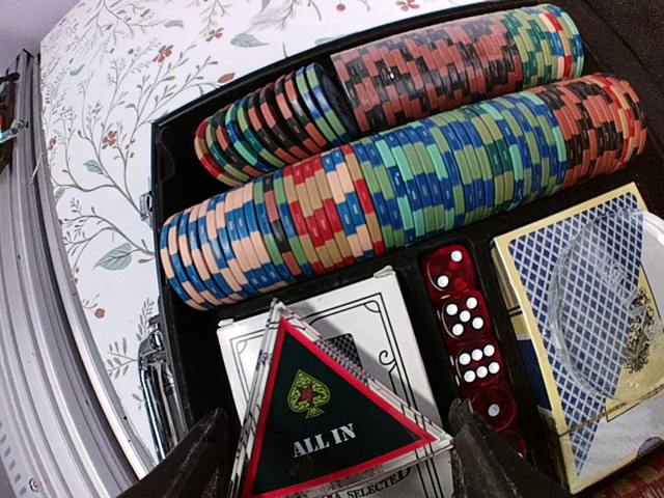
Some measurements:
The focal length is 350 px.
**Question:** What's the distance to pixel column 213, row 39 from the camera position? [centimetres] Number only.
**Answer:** 20.6

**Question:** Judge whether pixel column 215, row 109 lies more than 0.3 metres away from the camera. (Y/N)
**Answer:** N

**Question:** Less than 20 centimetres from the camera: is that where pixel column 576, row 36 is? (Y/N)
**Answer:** Y

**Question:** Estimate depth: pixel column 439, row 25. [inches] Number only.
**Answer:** 4.5

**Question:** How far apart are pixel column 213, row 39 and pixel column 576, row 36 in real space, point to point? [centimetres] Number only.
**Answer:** 21.7

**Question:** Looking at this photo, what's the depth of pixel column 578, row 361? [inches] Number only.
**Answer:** 3.4

